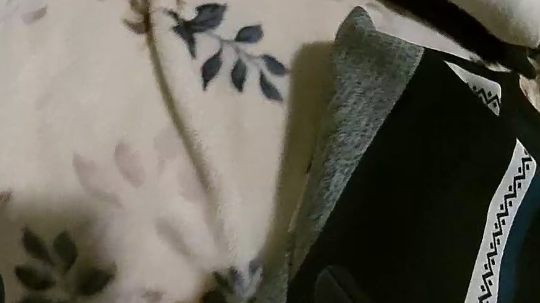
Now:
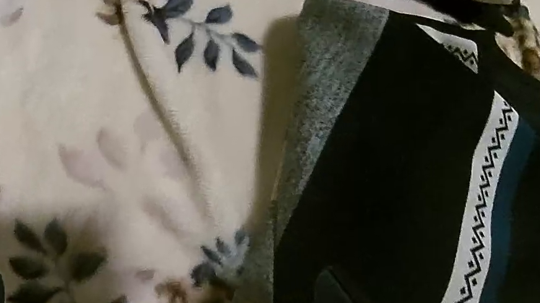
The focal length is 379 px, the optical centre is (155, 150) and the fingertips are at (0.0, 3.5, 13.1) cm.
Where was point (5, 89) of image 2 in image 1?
[23, 90]
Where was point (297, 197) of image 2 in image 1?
[316, 233]
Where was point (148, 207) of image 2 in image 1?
[162, 227]
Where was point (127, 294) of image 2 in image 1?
out of view
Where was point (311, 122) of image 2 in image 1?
[337, 157]
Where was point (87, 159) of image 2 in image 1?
[102, 171]
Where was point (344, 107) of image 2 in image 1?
[371, 144]
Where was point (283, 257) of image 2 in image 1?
[296, 293]
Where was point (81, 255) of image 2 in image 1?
[89, 270]
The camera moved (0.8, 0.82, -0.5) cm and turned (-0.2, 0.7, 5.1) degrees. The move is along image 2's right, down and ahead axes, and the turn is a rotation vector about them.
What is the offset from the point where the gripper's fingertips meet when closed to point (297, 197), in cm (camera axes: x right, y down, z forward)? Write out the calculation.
In image 1: (316, 233)
Lens distortion: too large to triangulate
Depth by eye ≈ 15.9 cm
Right of the camera ≈ 6.3 cm
Down from the camera ≈ 2.1 cm
From the fingertips = (right, down, depth) − fingertips = (6.3, 2.1, 15.9) − (0.0, 3.5, 13.1) = (6.3, -1.4, 2.8) cm
Between the fingers? no
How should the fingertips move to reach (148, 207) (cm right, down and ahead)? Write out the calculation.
In image 1: (162, 227)
Lens distortion: small
Corrected for the turn = (162, 227) rotated by (0.2, -0.7, -5.1) degrees = (164, 225)
Shift in y = 225 − 207 = 18 px
Pixels from centre = 225 − 150 = 75 px
Depth = (focal length × move down − pixels from centre × move ahead) / shift = (379 × 0.82 − 75 × (-0.5)) / 18 = (310.78 − (-37.5)) / 18 = 348.28 / 18 = 19.3 cm
Right of the camera = (x − centre x) × depth / focal length = (148 − 155) × 19.3 / 379 = -0.4 cm
Down from the camera = (y − centre y) × depth / focal length = (207 − 150) × 19.3 / 379 = 2.9 cm
From the fingertips = (right, down, depth) − fingertips = (-0.4, 2.9, 19.3) − (0.0, 3.5, 13.1) = (-0.4, -0.6, 6.2) cm
Between the fingers? no
